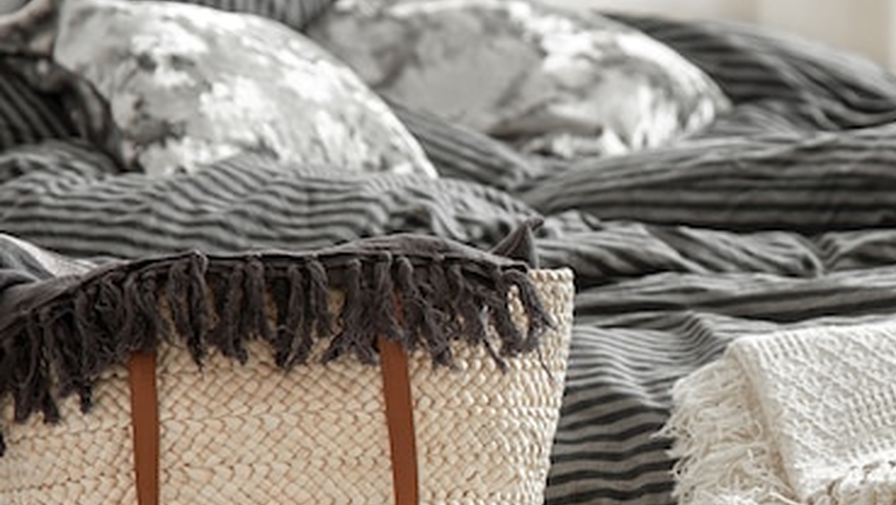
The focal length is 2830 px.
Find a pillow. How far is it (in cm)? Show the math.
Pixel: (511, 59)
Edge pixels: (321, 15), (710, 117)
Apparent span = √((710 − 321)² + (117 − 15)²) = 402 px
True span ≈ 46.2 cm
Distance from the camera = focal length × true span ÷ apparent span = 2830 × 46.2 ÷ 402 = 325.2 cm
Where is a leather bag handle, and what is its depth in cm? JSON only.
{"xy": [399, 479], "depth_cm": 171.8}
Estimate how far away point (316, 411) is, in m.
1.711
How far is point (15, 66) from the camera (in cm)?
287.0
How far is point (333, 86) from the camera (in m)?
2.887
